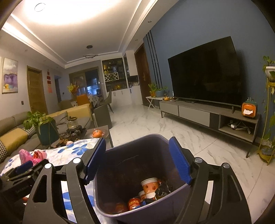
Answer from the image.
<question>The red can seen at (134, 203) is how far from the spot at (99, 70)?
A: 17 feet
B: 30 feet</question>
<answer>A</answer>
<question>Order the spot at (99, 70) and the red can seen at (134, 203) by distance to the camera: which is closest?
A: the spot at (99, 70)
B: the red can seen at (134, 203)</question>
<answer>B</answer>
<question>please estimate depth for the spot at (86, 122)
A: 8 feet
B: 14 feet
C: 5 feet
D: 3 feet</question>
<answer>C</answer>
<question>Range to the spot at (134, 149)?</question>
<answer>1 foot</answer>
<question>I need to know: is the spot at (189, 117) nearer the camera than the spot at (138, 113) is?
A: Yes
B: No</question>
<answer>A</answer>
